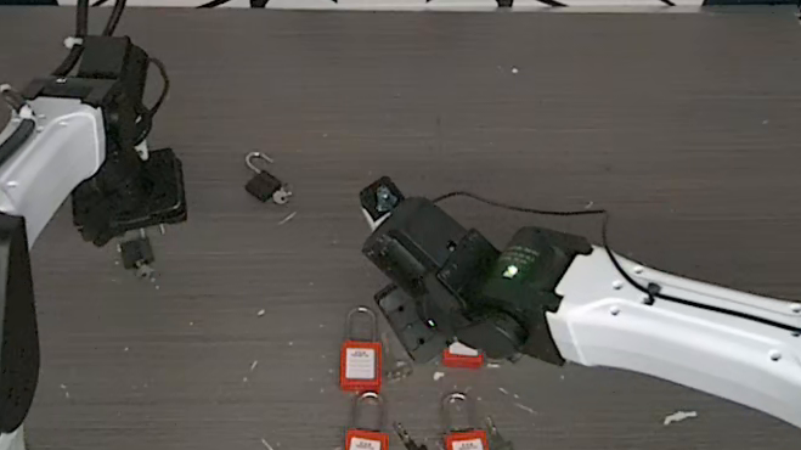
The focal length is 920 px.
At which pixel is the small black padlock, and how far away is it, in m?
(264, 184), 1.065 m
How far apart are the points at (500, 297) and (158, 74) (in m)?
0.405
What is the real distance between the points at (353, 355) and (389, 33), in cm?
49.3
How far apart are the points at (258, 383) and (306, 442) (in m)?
0.079
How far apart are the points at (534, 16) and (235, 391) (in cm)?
65.6
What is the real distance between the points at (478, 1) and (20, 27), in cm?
63.2
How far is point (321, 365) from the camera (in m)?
0.927
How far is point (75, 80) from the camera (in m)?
0.737
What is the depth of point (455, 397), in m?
0.900
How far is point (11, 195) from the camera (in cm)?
56.7
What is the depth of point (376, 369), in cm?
90.3
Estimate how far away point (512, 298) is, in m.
0.595
